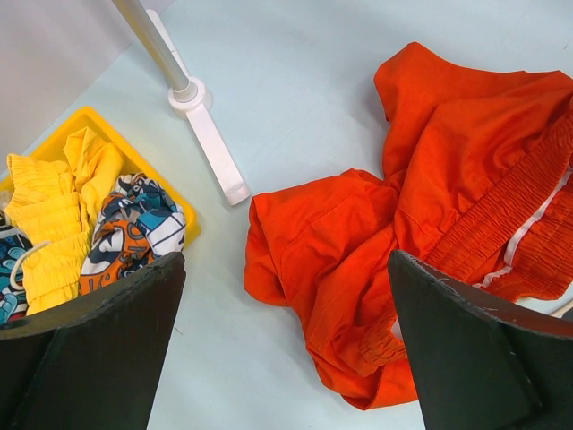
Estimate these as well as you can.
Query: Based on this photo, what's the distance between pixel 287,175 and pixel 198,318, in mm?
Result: roughly 211 mm
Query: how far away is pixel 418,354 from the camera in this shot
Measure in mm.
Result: roughly 115 mm
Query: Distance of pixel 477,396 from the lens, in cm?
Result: roughly 7.9 cm
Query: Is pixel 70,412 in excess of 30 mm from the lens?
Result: yes
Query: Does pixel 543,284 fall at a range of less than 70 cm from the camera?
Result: yes
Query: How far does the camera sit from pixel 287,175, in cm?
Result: roughly 45.6 cm
